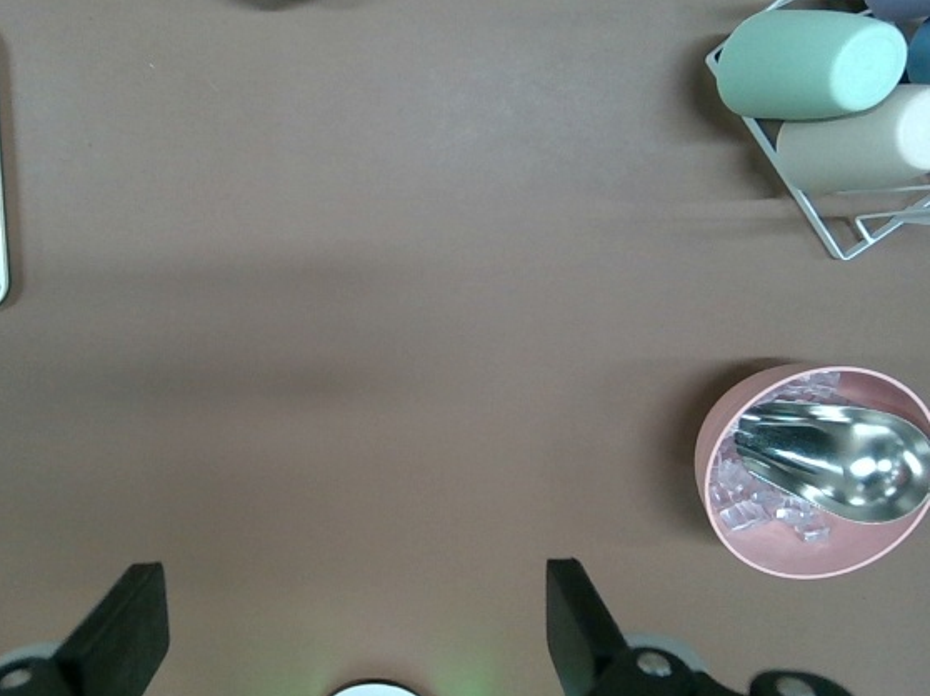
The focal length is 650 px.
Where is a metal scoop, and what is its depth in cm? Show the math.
Pixel: (857, 462)
Opposite edges: (828, 509), (837, 405)
Apparent size = √((837 - 828)² + (509 - 405)²) = 104 px
Real size ≈ 9.3 cm
Depth = focal length × real size / apparent size = 650 × 9.3 / 104 = 58.1 cm
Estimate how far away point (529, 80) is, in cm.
55.8
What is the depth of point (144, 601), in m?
0.136
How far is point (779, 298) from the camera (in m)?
0.599
